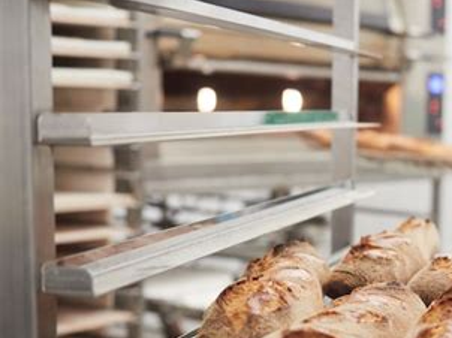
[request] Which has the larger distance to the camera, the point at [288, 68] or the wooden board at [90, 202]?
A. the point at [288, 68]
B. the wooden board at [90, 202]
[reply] A
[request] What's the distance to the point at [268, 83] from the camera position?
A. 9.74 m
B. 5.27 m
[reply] B
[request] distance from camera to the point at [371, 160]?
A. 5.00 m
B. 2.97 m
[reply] A
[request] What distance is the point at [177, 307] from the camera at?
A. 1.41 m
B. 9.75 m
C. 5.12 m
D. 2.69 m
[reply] C
